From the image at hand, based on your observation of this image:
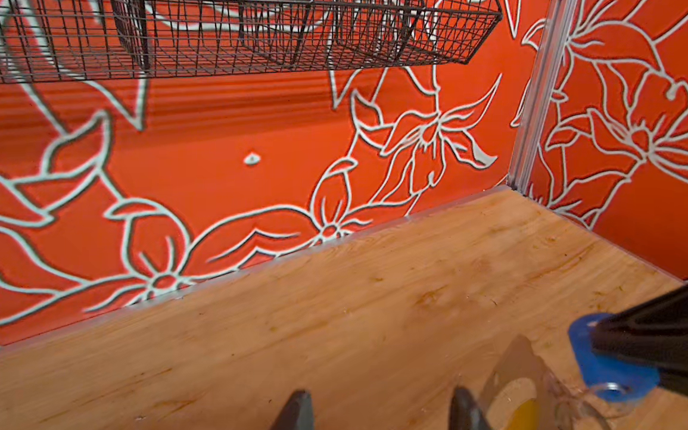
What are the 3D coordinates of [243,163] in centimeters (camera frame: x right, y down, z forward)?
(-12.3, -6.3, 51.2)

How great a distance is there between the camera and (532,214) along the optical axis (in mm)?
715

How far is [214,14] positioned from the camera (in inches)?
16.21

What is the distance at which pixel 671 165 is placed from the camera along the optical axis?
0.61m

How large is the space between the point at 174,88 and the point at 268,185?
6.45 inches

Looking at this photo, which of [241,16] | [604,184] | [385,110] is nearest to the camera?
[241,16]

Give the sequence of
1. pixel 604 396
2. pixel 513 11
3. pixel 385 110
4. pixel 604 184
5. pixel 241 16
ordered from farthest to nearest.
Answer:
pixel 604 184 > pixel 513 11 > pixel 385 110 > pixel 241 16 > pixel 604 396

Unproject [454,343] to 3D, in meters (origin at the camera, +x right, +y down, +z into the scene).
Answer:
(0.128, 0.135, 0.459)

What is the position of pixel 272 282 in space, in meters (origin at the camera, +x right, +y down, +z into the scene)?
(-0.088, 0.078, 0.532)

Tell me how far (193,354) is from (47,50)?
0.30m

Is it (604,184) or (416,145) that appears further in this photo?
(604,184)

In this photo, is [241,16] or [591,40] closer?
[241,16]

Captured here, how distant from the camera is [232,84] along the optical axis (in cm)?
46.2

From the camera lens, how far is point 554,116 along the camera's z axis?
2.486 feet

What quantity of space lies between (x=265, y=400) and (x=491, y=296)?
0.30m

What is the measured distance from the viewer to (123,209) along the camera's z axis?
18.31 inches

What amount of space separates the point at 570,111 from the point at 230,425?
0.74 metres

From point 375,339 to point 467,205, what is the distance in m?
0.36

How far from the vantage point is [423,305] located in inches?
20.02

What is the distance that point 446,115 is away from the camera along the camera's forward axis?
2.188ft

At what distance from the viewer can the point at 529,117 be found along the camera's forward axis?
782 mm

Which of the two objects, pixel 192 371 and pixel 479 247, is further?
pixel 479 247

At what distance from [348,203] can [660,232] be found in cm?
53.7
